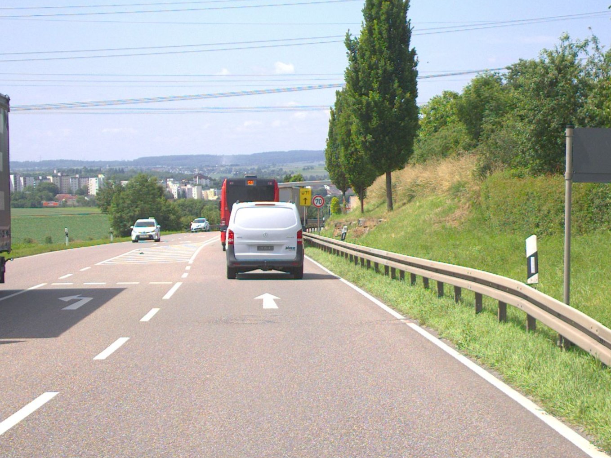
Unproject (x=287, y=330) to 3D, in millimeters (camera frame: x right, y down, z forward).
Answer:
(-234, 1333, 20431)

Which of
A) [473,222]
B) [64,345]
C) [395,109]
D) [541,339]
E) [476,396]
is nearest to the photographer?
[476,396]

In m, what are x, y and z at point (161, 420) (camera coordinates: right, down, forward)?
(-1.06, 1.41, 11.41)

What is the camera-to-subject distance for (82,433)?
10.9 meters

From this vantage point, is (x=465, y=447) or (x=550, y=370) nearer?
(x=465, y=447)

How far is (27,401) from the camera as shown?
12697 mm

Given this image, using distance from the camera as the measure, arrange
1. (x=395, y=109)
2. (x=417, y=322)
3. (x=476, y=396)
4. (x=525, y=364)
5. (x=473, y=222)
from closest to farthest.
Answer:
(x=476, y=396) → (x=525, y=364) → (x=417, y=322) → (x=473, y=222) → (x=395, y=109)

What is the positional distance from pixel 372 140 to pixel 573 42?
21956 millimetres

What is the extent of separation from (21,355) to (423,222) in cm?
4008

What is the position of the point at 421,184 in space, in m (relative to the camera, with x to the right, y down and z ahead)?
(5.43, -2.09, 72.01)

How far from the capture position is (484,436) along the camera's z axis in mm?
10543

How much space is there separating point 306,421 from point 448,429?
1099mm

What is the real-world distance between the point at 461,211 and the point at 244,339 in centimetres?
3525

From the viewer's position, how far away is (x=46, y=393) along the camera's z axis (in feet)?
43.6

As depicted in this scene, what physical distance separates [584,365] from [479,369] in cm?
218

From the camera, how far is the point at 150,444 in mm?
10273

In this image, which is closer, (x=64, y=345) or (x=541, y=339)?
(x=541, y=339)

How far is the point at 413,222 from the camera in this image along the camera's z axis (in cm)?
5997

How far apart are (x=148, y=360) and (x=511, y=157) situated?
38.2 metres

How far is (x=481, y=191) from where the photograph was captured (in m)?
54.1

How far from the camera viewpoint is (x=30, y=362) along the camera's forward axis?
16.0m

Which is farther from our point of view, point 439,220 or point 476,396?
point 439,220

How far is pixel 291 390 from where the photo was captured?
43.7 ft
